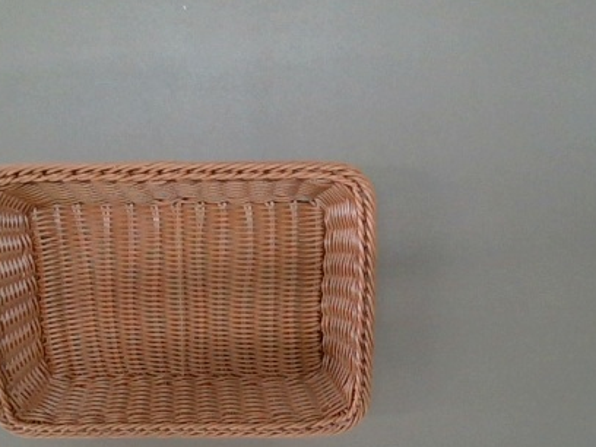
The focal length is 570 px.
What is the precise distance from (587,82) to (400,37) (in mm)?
176

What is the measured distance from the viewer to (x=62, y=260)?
51.3 centimetres

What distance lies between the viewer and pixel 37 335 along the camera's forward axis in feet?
1.693

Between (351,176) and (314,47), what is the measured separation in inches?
4.96

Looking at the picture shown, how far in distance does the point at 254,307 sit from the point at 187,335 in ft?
0.233

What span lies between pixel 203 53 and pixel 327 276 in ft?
0.761

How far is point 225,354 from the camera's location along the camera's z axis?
54.4 centimetres

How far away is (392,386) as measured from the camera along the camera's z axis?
1.860ft

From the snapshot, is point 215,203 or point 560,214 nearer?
point 215,203

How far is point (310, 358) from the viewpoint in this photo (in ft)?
1.813

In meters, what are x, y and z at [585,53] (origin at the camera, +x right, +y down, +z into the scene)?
(0.254, -0.150, 0.545)

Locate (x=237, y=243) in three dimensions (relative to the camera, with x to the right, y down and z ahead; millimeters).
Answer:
(-58, 19, 531)

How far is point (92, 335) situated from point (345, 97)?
32.6cm

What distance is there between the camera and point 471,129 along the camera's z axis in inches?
21.38

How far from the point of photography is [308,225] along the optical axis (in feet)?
1.762

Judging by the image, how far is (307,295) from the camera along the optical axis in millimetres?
545

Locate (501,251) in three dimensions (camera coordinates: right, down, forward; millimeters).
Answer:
(193, 29, 561)

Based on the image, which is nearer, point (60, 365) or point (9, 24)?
point (9, 24)

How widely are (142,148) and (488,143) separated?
12.50 inches

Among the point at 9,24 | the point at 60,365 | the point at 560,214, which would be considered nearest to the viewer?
the point at 9,24

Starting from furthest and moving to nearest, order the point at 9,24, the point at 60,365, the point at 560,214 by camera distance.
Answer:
1. the point at 560,214
2. the point at 60,365
3. the point at 9,24

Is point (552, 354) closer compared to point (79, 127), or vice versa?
point (79, 127)

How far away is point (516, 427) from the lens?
58.7 cm
